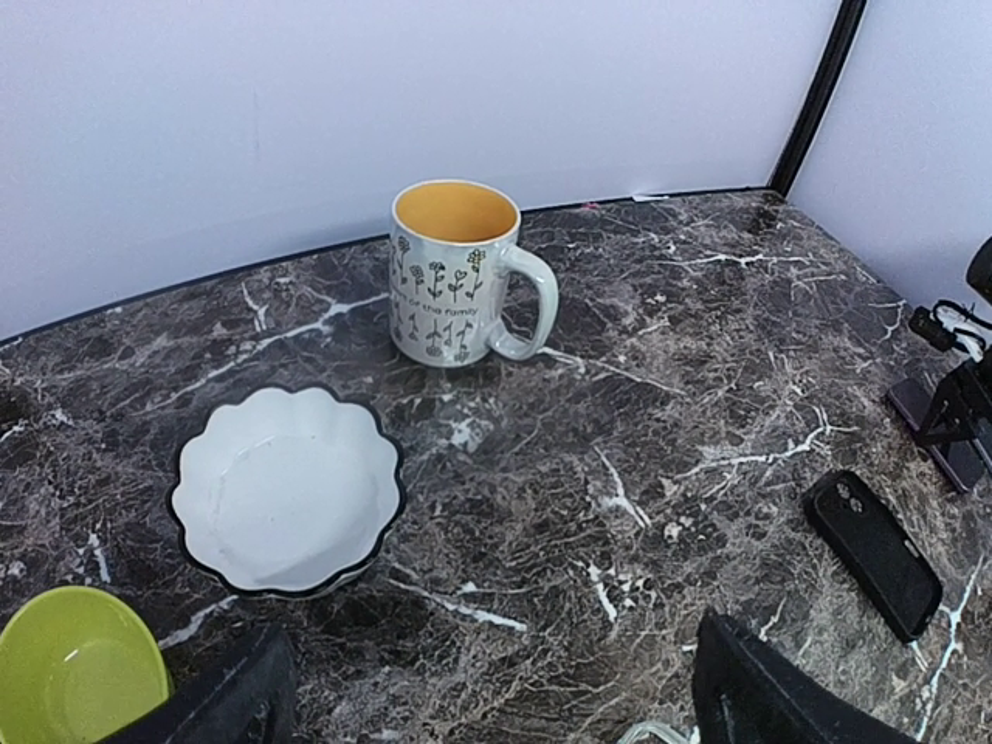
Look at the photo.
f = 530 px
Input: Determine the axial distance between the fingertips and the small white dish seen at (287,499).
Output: 18.7 cm
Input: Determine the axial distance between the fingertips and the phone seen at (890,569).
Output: 16.7 cm
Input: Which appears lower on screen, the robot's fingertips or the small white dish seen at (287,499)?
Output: the robot's fingertips
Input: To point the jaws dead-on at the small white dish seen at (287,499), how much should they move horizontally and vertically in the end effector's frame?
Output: 12.5 cm to the left and 10.9 cm down
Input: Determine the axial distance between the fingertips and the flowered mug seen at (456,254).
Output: 26.4 cm
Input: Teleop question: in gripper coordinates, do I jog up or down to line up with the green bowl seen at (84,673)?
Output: down
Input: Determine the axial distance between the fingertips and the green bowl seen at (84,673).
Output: 5.6 cm
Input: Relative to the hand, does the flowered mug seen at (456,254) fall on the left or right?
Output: left
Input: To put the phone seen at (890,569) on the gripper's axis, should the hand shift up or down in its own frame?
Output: down
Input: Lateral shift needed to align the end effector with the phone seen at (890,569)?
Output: 32.1 cm to the right
